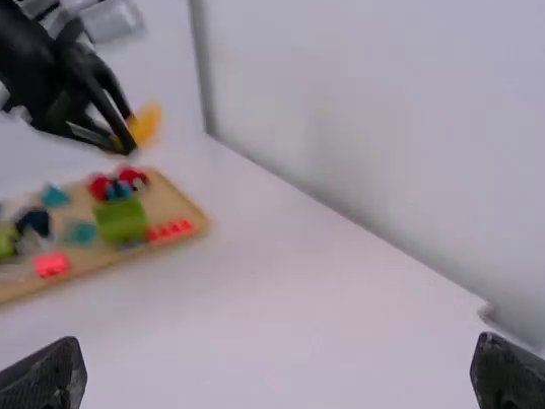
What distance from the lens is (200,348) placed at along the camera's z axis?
38.9 centimetres

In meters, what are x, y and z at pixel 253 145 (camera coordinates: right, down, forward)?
(-0.040, -0.121, 0.824)

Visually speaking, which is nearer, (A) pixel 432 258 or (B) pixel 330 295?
(B) pixel 330 295

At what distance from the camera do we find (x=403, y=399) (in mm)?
332

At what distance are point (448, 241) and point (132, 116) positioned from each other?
0.39 metres

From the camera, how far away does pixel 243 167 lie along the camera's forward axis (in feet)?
2.55

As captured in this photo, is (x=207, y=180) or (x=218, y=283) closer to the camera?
(x=218, y=283)

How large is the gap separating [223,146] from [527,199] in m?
0.62

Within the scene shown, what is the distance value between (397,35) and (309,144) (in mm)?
239

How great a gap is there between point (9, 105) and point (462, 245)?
48.0 centimetres

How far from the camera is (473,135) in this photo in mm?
421

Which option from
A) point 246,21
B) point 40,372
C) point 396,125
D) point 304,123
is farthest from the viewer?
point 246,21

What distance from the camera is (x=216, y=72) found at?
0.87 metres

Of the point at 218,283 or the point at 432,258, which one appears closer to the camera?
the point at 218,283

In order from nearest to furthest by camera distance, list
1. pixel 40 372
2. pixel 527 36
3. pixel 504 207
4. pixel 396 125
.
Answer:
1. pixel 40 372
2. pixel 527 36
3. pixel 504 207
4. pixel 396 125

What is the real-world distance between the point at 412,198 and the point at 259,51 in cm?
39.0

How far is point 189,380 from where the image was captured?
0.36 metres

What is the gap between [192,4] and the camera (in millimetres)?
837

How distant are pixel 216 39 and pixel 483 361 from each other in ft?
2.77

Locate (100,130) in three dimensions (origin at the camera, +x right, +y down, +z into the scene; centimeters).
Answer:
(-15.5, -6.7, 36.1)

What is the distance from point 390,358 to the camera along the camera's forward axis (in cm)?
37.0

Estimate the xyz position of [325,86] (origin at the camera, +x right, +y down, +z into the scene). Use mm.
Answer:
(79, -175, 595)

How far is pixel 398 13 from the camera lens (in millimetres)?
458
